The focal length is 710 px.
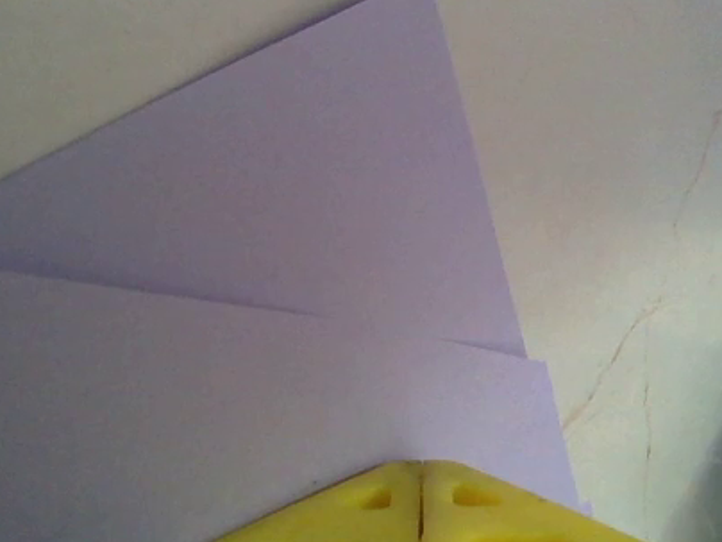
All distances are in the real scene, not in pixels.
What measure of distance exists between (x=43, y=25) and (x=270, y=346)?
3.8 cm

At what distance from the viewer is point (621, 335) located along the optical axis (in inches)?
5.38

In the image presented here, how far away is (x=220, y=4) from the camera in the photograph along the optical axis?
0.066 meters

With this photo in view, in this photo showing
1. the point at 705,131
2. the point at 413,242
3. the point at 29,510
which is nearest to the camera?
the point at 29,510

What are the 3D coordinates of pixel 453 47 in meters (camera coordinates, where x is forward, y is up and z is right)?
(0.089, 0.029, 0.012)

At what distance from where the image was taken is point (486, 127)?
0.317ft

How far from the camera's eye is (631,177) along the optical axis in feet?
0.421

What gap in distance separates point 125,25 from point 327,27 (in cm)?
2.3

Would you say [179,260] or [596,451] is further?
[596,451]

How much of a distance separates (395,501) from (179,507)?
0.076 feet

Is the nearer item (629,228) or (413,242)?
(413,242)

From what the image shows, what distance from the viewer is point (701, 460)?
0.599ft

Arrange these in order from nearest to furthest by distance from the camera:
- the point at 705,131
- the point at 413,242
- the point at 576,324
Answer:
the point at 413,242 → the point at 576,324 → the point at 705,131

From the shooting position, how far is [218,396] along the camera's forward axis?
7.5cm

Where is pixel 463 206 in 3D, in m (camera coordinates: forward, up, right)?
(0.096, 0.009, 0.014)

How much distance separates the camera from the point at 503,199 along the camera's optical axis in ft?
0.334

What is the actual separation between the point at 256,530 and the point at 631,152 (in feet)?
0.308

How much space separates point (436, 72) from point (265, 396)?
0.146 ft

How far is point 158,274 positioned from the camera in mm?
67

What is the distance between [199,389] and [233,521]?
1.7 centimetres

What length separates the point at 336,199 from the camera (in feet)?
0.264

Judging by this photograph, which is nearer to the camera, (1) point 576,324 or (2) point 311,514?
(2) point 311,514

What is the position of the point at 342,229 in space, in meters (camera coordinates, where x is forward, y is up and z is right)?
(0.082, 0.005, -0.002)
